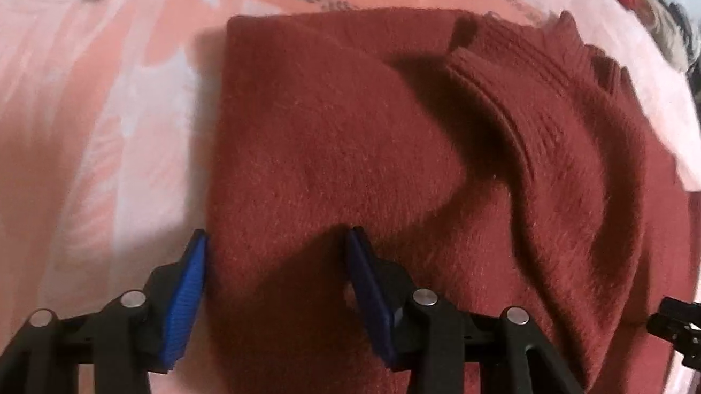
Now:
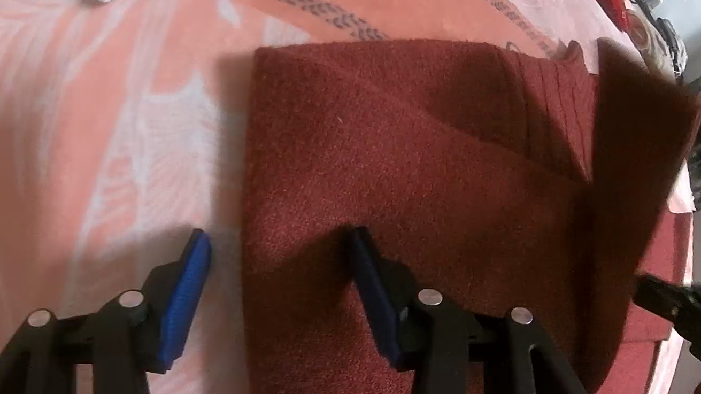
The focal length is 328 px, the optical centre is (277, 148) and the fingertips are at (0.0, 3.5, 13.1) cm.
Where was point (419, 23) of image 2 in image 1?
out of view
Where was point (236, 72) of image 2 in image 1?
[214, 42]
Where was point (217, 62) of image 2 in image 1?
[199, 36]
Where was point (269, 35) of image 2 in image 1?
[245, 11]
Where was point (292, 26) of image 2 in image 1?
[265, 3]
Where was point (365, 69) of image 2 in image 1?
[330, 33]
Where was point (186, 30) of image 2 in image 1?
[174, 13]
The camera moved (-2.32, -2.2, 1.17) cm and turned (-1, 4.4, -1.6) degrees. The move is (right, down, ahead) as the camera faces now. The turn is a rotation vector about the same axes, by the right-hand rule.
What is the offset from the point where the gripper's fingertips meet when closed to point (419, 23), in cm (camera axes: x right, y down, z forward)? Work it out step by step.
Same point in image 1: out of view, so can't triangulate
Depth ≈ 16.3 cm
Right of the camera ≈ 8.0 cm
Down from the camera ≈ -7.1 cm
Offset = (right, down, depth) − fingertips = (8.0, -7.1, 16.3) − (0.0, 3.5, 13.1) = (8.0, -10.6, 3.2) cm
Is that point where the fingertips would close? no
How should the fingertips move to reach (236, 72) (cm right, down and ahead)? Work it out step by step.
Same point in image 1: (214, 42)
Lens distortion: small
With the camera's turn undone = (214, 42) rotated by (1, -4.4, 1.6) degrees = (190, 32)
Shift in x = 190 − 236 = -46 px
Pixels from centre = 190 − 277 = -87 px
Depth = (focal length × move right − pixels from centre × move ahead) / shift = (328 × (-2.32) − (-87) × 1.17) / (-46) = (-760.96 − (-101.79)) / (-46) = -659.17 / (-46) = 14.3 cm
Right of the camera = (x − centre x) × depth / focal length = (236 − 277) × 14.3 / 328 = -1.8 cm
Down from the camera = (y − centre y) × depth / focal length = (72 − 148) × 14.3 / 328 = -3.3 cm
Offset = (right, down, depth) − fingertips = (-1.8, -3.3, 14.3) − (0.0, 3.5, 13.1) = (-1.8, -6.8, 1.2) cm
Is that point where the fingertips would close? no
